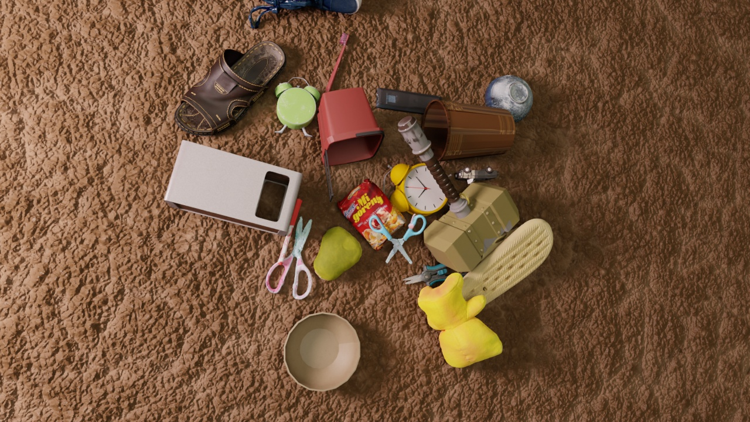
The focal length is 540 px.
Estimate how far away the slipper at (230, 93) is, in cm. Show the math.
Opposite edges: (272, 41), (188, 132)
True size parallel to the image plane ≈ 24.9 cm
Size in the image = √((272 - 188)² + (132 - 41)²) = 124 px
Distance = focal length × true size / size in the image = 540 × 24.9 / 124 = 108.4 cm
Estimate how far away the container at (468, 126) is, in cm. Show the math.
Opposite edges: (421, 125), (514, 137)
True size parallel to the image plane ≈ 20.5 cm
Size in the image = √((514 - 421)² + (137 - 125)²) = 94 px
Distance = focal length × true size / size in the image = 540 × 20.5 / 94 = 117.8 cm
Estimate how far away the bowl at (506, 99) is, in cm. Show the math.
Opposite edges: (488, 84), (531, 107)
True size parallel to the image plane ≈ 11.1 cm
Size in the image = √((531 - 488)² + (107 - 84)²) = 49 px
Distance = focal length × true size / size in the image = 540 × 11.1 / 49 = 122.3 cm
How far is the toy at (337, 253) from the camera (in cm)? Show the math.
Opposite edges: (315, 273), (353, 235)
True size parallel to the image plane ≈ 10.9 cm
Size in the image = √((353 - 315)² + (273 - 235)²) = 54 px
Distance = focal length × true size / size in the image = 540 × 10.9 / 54 = 109.0 cm
